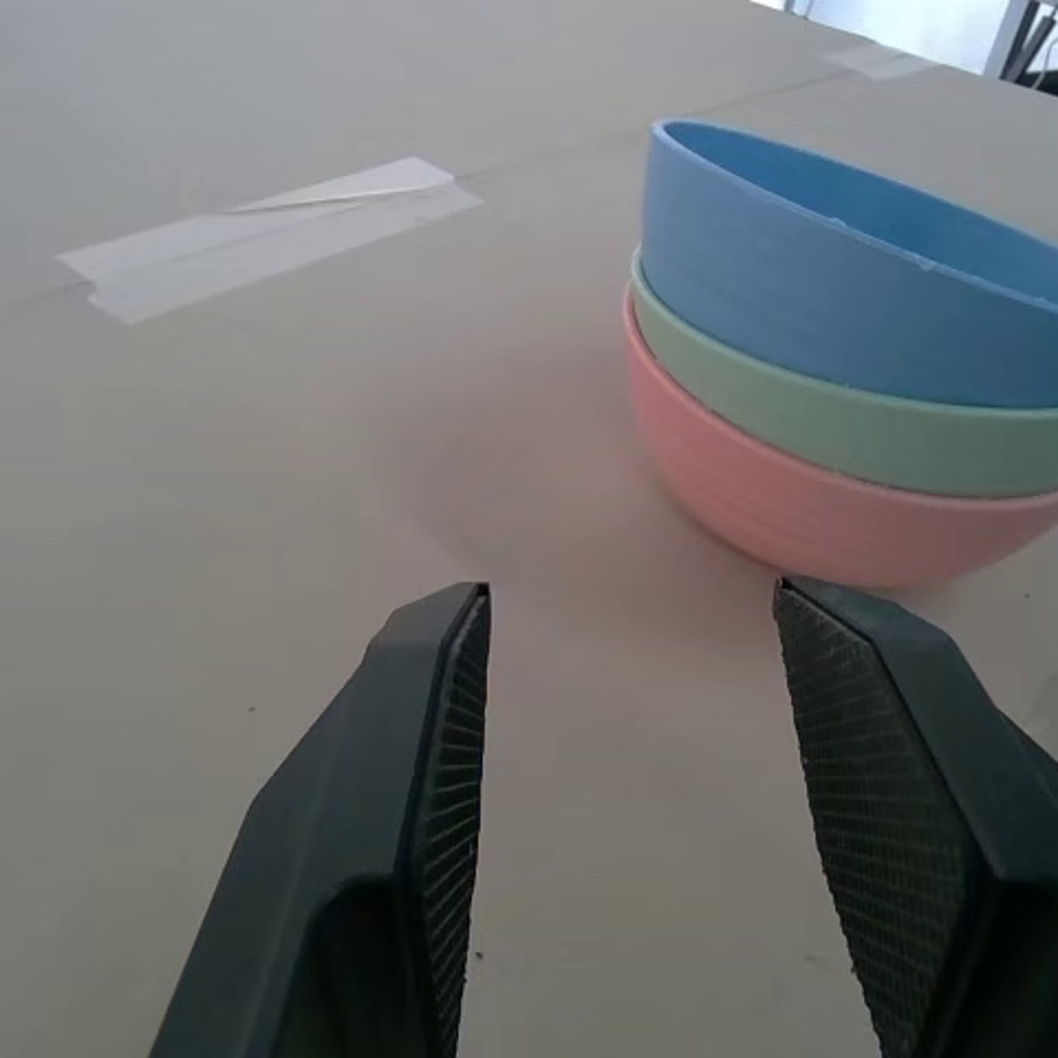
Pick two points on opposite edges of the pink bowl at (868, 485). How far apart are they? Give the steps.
Physical size ≈ 10.0 cm
Endpoints: (636, 411), (1033, 538)
Size in pixels = √((1033 − 636)² + (538 − 411)²) = 417 px
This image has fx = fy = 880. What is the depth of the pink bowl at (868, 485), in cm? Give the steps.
Distance = focal length × physical size / size in pixels = 880 × 10.0 / 417 = 21.1 cm
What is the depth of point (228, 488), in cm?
24.0
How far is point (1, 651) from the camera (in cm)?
19.3
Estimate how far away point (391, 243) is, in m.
0.36
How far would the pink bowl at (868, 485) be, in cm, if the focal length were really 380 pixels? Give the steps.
Distance = focal length × physical size / size in pixels = 380 × 10.0 / 417 = 9.1 cm
